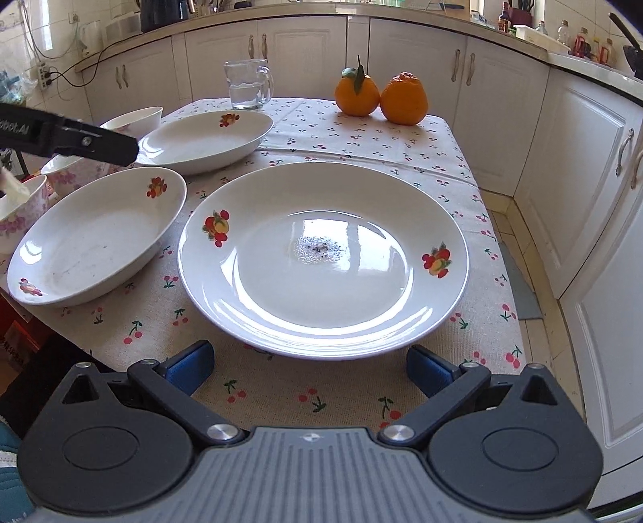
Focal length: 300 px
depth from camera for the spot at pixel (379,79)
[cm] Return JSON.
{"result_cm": 97.6}
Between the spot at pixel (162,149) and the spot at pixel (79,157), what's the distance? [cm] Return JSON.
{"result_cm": 13.6}
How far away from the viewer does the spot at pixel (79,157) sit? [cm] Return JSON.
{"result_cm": 30.6}
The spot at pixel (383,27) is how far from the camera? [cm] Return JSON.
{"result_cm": 81.3}
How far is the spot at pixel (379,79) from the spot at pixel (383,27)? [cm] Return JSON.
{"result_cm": 22.5}
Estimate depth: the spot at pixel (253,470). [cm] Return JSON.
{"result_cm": 4.3}
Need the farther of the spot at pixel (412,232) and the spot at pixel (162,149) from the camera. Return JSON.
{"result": "spot at pixel (162,149)"}
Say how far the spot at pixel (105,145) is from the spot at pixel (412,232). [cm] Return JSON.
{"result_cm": 20.0}
